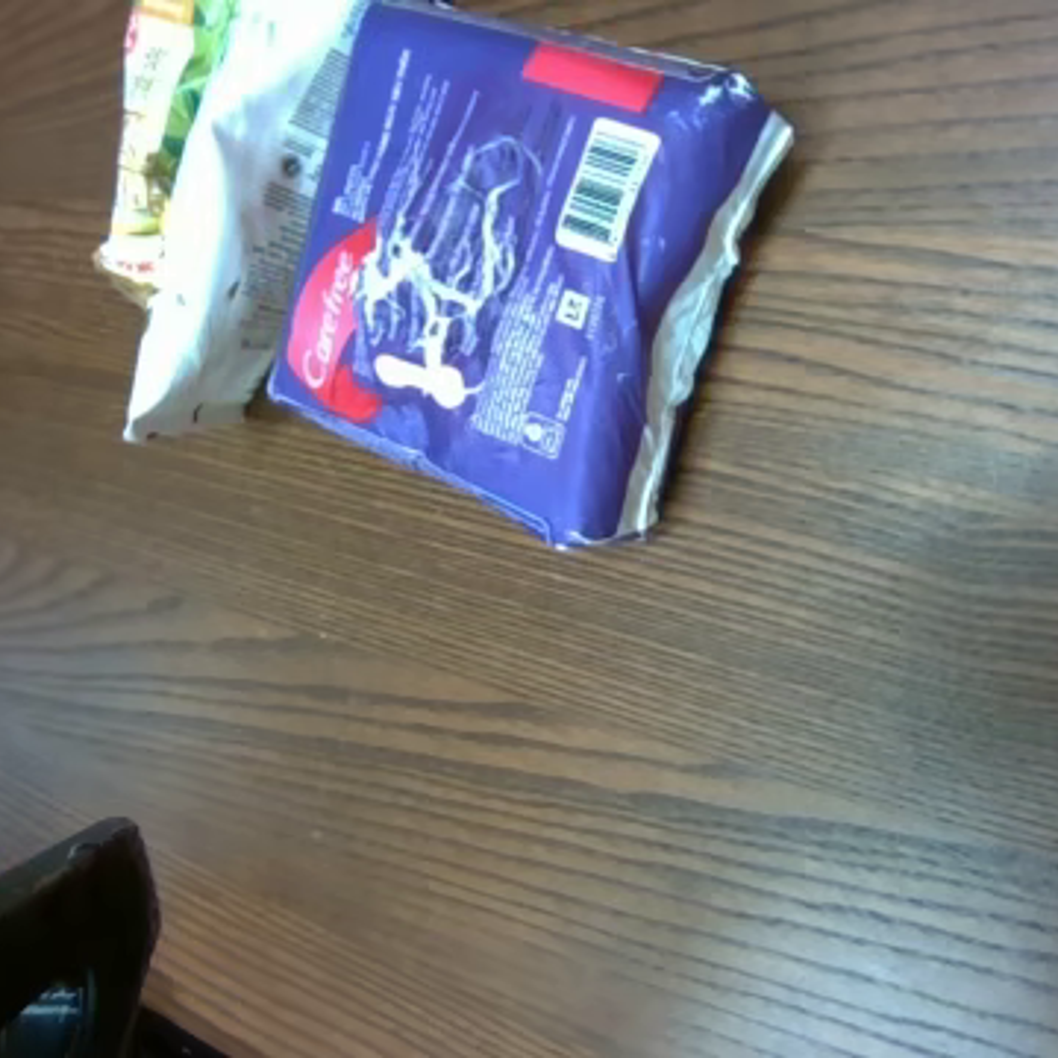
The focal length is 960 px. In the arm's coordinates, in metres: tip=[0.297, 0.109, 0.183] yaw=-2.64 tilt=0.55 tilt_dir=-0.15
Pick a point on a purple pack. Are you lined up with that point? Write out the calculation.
Purple pack: pixel (548, 166)
Going straight down, the gripper lands at: (917, 584)
Offset right in the image ≈ -0.087 m
Offset up in the image ≈ 0.110 m
Image right, in the arm's axes = (cos(yaw), sin(yaw)) = (cos(-2.64), sin(-2.64)) = (-0.877, -0.481)
Image up, in the arm's axes = (-sin(yaw), cos(yaw)) = (0.481, -0.877)
Move = offset right × image right + offset up × image up = -0.087 × (-0.877, -0.481) + 0.110 × (0.481, -0.877) = (0.129, -0.055) m
Target = tip + move = (0.297, 0.109) + (0.129, -0.055) = (0.426, 0.054) m
Length of the move = √(0.129² + (-0.055)²) = 0.140 m
Lined up (within 0.02 m)? 0.140 ≥ 0.02, so no
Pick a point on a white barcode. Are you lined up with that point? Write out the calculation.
White barcode: pixel (621, 148)
Going straight down, the gripper lands at: (917, 584)
Offset right in the image ≈ -0.066 m
Offset up in the image ≈ 0.113 m
Image right, in the arm's axes = (cos(yaw), sin(yaw)) = (cos(-2.64), sin(-2.64)) = (-0.877, -0.481)
Image up, in the arm's axes = (-sin(yaw), cos(yaw)) = (0.481, -0.877)
Move = offset right × image right + offset up × image up = -0.066 × (-0.877, -0.481) + 0.113 × (0.481, -0.877) = (0.112, -0.067) m
Target = tip + move = (0.297, 0.109) + (0.112, -0.067) = (0.409, 0.042) m
Length of the move = √(0.112² + (-0.067)²) = 0.131 m
Lined up (within 0.02 m)? 0.131 ≥ 0.02, so no
